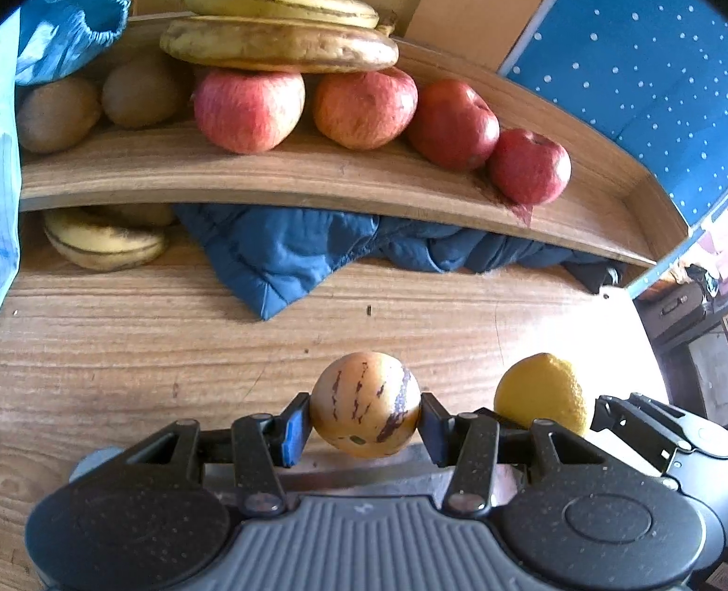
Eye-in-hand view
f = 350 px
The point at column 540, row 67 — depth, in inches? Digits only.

9

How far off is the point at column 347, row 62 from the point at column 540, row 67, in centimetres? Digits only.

20

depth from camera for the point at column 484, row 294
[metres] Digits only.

0.29

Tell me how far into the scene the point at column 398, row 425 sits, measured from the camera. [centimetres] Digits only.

13

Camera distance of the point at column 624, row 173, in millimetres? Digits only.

337

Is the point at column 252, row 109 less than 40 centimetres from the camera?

Yes.

